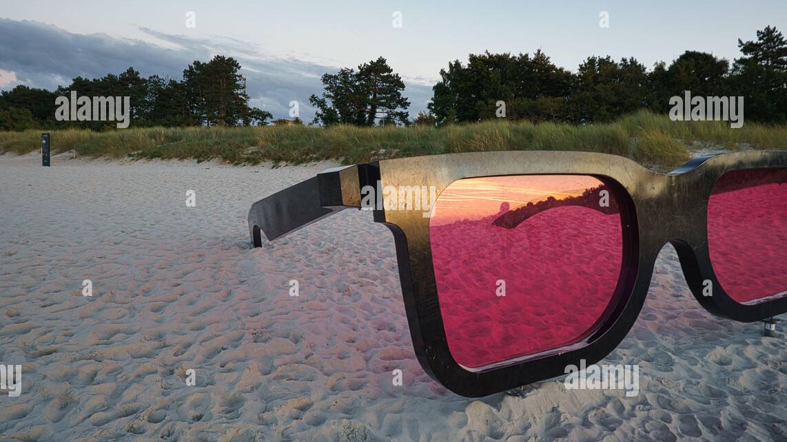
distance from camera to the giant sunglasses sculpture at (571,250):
3.71 m.
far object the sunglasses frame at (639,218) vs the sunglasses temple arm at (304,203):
The sunglasses temple arm.
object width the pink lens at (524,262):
1.37 m.
